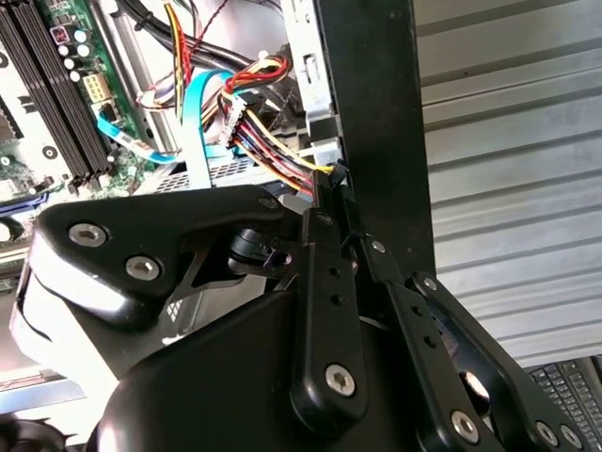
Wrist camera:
Tell me whether pixel (561, 16) is closer to the camera than pixel (202, 434).
no
Looking at this photo, what's the depth of pixel (454, 308)?
113 mm
What's the camera depth reading for pixel (324, 103)?
159 mm
